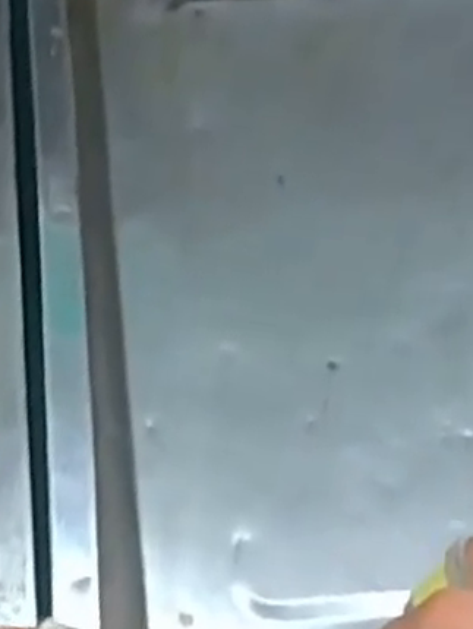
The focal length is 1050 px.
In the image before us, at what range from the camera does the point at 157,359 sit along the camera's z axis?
0.289 m

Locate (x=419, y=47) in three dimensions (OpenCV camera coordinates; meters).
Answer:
(0.060, -0.088, 0.350)

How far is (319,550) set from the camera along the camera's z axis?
0.272 meters

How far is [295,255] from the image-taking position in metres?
0.309

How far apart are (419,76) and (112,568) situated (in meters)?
0.189

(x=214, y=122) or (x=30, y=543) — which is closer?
(x=30, y=543)

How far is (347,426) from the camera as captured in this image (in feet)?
0.948

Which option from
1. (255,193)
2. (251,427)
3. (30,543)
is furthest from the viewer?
(255,193)

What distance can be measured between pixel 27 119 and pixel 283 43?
0.097 metres

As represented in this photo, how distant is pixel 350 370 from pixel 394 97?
0.098 metres

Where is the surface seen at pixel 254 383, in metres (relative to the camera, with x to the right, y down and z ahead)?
(0.005, 0.019, 0.290)

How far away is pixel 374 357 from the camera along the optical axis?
11.75 inches

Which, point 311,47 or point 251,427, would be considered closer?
point 251,427

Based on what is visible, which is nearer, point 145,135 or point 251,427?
point 251,427

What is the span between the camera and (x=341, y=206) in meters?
0.319

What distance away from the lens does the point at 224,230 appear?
310 mm

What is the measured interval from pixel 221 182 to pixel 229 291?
1.51 inches

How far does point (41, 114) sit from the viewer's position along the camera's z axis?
0.979ft

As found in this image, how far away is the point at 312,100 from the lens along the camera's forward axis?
1.112ft

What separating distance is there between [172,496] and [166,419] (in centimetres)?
2.1

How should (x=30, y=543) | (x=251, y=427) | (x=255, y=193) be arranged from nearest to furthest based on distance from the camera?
1. (x=30, y=543)
2. (x=251, y=427)
3. (x=255, y=193)

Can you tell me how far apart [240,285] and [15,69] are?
0.304 ft

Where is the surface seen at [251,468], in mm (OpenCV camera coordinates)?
(4, 41, 280)
